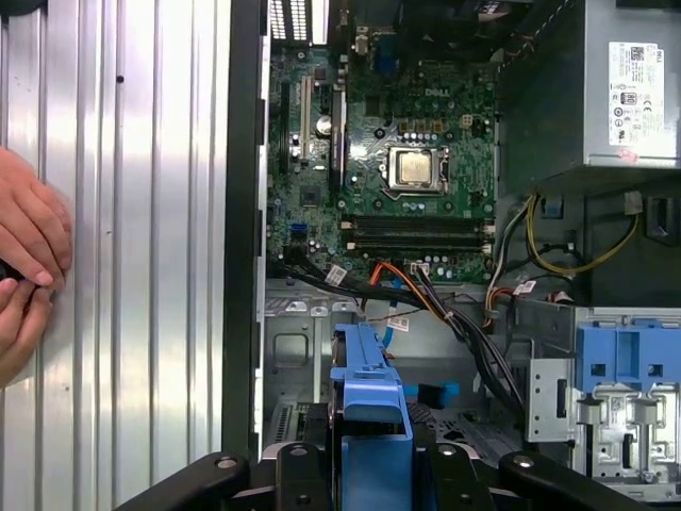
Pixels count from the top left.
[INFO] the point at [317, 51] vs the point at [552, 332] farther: the point at [317, 51]
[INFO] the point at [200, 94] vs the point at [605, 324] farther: the point at [200, 94]
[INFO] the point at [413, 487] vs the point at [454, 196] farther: the point at [454, 196]
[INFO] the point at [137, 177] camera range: 46 cm
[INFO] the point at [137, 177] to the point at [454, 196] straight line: 35 cm
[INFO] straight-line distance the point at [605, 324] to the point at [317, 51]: 38 cm
